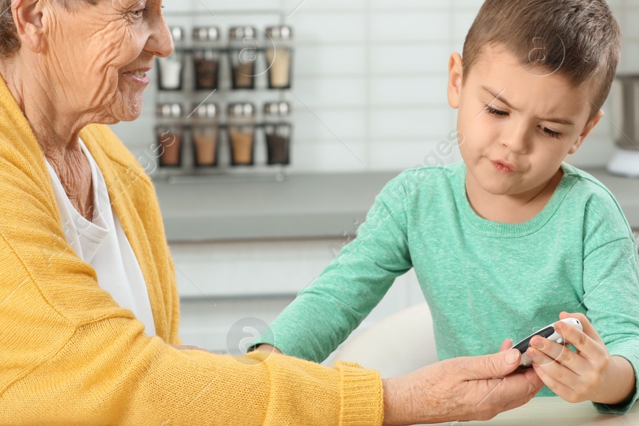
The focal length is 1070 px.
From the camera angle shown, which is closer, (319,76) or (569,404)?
(569,404)

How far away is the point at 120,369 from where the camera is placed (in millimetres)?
902

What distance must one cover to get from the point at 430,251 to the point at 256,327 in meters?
0.90

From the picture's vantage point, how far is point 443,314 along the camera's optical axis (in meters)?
1.23

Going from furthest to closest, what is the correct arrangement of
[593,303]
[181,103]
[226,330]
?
[181,103] > [226,330] > [593,303]

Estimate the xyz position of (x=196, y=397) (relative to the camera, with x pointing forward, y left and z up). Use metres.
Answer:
(0.91, 0.10, -0.16)

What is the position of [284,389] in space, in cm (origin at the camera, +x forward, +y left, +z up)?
(91, 3, -15)

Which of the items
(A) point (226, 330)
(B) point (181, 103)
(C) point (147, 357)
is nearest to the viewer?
(C) point (147, 357)

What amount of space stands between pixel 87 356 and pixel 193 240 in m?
1.14

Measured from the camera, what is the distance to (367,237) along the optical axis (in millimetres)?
1249

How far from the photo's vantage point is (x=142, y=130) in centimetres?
259

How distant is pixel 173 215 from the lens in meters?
2.02

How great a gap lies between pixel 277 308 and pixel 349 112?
71 centimetres

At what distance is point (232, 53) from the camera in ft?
8.20

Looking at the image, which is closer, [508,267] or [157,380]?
[157,380]

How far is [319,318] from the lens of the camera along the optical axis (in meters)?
1.15

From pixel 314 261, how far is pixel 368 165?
24.5 inches

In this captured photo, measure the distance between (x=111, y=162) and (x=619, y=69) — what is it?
1.64 metres

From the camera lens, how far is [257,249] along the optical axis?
2.06 meters

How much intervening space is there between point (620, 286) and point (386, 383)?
29cm

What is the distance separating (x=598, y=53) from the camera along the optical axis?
1.08m

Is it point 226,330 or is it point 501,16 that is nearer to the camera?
point 501,16

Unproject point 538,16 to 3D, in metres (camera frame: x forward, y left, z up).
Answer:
(1.07, -0.22, 0.20)
